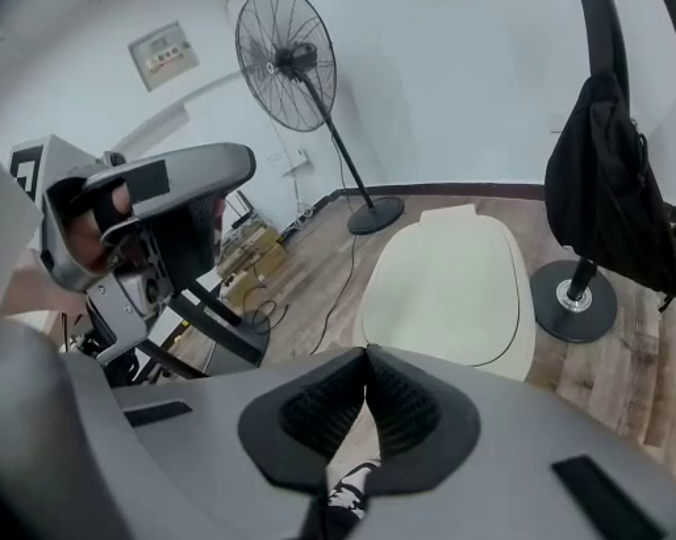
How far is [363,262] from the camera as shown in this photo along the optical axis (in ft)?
3.587

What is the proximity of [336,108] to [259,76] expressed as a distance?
594mm

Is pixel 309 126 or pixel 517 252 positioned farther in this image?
pixel 309 126

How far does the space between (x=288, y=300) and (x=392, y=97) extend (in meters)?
1.337

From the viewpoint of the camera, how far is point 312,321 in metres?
0.979

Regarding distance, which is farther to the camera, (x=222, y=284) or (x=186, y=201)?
(x=222, y=284)

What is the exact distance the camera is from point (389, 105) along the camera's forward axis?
91.0cm

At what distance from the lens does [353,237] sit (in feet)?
4.386

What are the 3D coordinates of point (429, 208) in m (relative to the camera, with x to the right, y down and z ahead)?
(0.560, -0.377, 1.107)

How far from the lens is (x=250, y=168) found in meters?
0.111

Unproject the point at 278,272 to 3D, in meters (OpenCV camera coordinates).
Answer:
(-0.458, 0.024, 1.523)

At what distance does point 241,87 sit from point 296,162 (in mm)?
864

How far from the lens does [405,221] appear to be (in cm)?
114.5

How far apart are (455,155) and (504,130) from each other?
300mm

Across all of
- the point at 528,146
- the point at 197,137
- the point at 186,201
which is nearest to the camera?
the point at 186,201

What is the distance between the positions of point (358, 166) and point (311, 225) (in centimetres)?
71.0

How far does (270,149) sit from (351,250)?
4.165 ft

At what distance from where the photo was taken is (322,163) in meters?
1.868

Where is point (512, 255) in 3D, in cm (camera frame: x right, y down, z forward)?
(22.7, -1.4, 20.4)

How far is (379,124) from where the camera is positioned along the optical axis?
1.063 m

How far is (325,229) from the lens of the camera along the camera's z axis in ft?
5.436

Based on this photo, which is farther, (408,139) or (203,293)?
(203,293)

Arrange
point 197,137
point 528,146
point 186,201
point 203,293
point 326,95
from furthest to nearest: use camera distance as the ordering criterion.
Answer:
point 197,137 → point 203,293 → point 326,95 → point 528,146 → point 186,201
